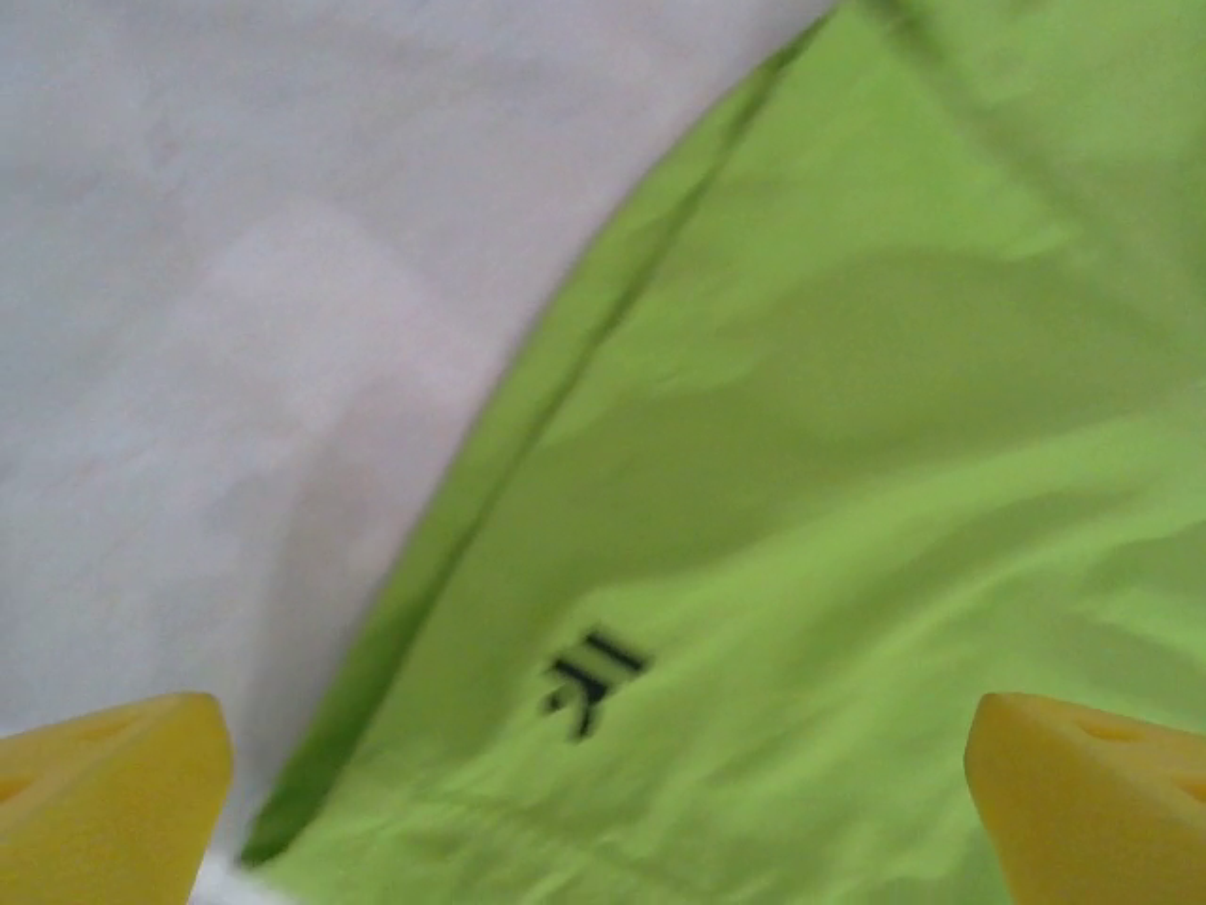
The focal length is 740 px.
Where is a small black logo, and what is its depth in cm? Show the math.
Location: (588, 670)
Edge pixels: (561, 655), (607, 695)
Span in pixels = √((607 − 561)² + (695 − 655)²) = 61 px
Actual span ≈ 1.7 cm
Distance from the camera = focal length × actual span ÷ span in pixels = 740 × 1.7 ÷ 61 = 20.6 cm
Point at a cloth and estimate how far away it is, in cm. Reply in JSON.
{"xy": [835, 462], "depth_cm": 23.4}
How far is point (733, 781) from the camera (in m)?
0.214
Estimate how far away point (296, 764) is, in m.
0.173
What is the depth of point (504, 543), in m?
0.195
